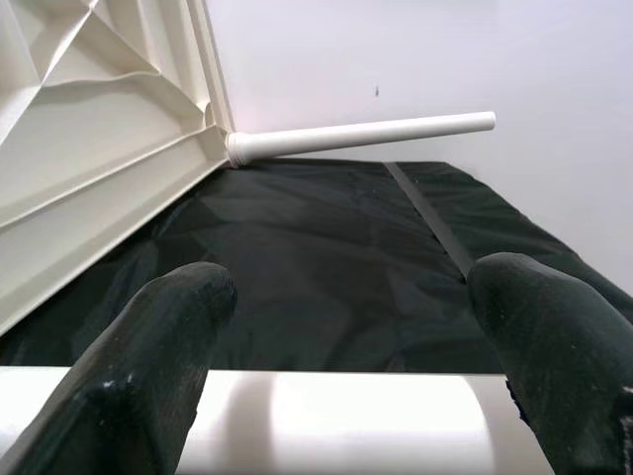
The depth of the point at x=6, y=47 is 223 mm.
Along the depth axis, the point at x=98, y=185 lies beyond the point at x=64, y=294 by 72 mm.
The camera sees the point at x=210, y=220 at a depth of 362 mm.
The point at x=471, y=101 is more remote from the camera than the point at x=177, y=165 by 142 mm.
